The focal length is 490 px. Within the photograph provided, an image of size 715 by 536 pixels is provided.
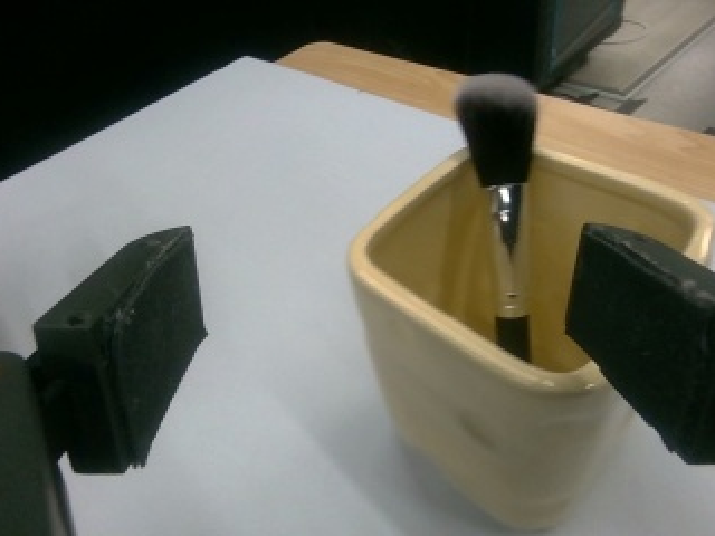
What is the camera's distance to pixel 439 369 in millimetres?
135

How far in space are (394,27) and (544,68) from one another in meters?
0.518

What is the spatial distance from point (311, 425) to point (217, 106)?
0.378 metres

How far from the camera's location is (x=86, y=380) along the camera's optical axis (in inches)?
2.68

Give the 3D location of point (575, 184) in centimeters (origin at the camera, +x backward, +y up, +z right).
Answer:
(-16.3, 2.8, 7.3)

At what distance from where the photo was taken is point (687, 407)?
0.246ft

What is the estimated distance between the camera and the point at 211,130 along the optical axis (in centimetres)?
45.7

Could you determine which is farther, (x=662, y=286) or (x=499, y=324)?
(x=499, y=324)

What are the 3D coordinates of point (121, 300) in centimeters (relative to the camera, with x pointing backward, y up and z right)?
(-7.3, -0.5, -3.6)

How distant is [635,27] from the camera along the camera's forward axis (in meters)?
1.910

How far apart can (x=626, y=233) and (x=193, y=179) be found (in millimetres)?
367

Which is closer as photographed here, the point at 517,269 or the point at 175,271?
the point at 175,271

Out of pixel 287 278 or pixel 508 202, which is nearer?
pixel 508 202

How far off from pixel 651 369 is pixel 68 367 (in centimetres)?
9.2

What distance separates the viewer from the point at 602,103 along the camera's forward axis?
5.190ft

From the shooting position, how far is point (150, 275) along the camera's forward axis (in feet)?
0.267

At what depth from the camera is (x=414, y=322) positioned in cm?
12.9

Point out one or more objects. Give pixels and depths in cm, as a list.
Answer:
- cream ceramic cup [501,445]: 13.9 cm
- makeup brush [499,168]: 16.2 cm
